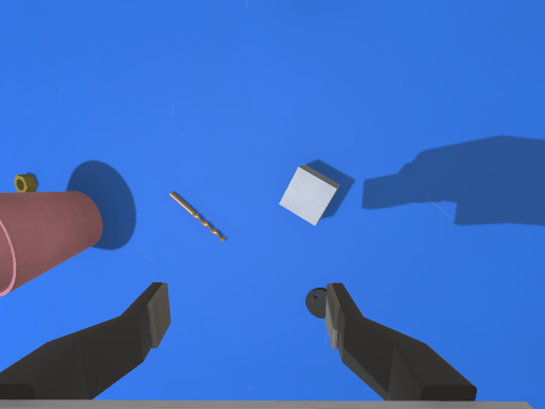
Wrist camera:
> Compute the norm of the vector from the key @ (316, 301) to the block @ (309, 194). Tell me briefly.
approx 8.9cm
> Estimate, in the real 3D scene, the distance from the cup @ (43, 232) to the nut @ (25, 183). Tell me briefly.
Around 11.6cm.
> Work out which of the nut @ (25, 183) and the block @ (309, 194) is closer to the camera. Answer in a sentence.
That would be the block.
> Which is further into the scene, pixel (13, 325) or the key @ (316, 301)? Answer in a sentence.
Pixel (13, 325), it's more distant.
